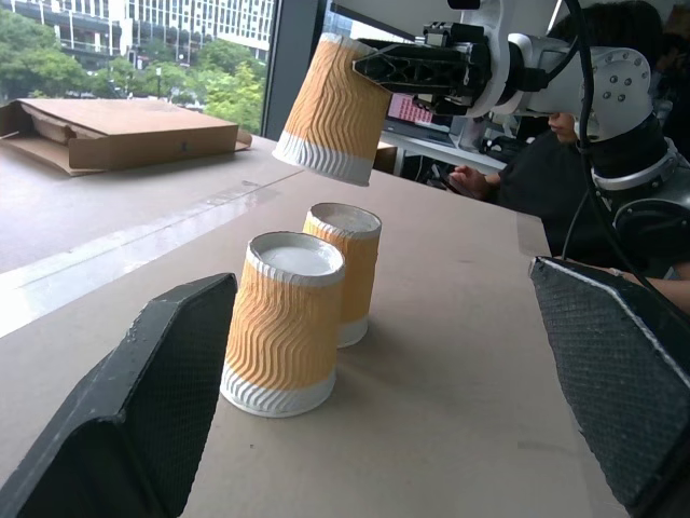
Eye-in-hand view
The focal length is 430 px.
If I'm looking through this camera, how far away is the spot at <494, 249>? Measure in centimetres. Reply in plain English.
The distance between the lens and the spot at <494, 249> is 54.7 cm.
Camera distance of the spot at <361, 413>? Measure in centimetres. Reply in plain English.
The camera sees the spot at <361, 413> at a depth of 25.2 cm.
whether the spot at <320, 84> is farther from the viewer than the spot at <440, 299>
no
